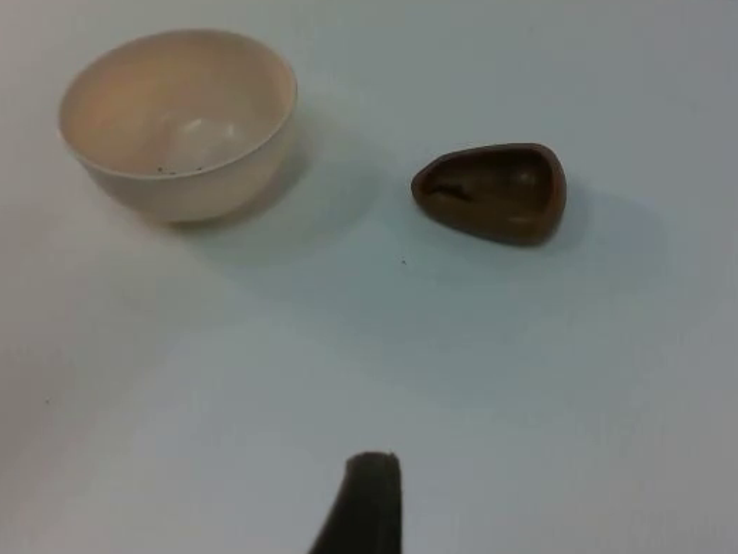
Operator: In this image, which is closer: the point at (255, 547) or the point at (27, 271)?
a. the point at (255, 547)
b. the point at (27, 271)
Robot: a
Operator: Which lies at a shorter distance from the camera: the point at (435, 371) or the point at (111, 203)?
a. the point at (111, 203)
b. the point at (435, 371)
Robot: b
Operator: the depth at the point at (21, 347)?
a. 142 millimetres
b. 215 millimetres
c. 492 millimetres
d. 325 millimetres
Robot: c
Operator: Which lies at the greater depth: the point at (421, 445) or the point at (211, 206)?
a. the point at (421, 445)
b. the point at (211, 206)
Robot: b
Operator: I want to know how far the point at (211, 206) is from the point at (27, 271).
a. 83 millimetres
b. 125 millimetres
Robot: b
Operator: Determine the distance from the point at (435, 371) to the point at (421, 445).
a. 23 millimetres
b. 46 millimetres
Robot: b
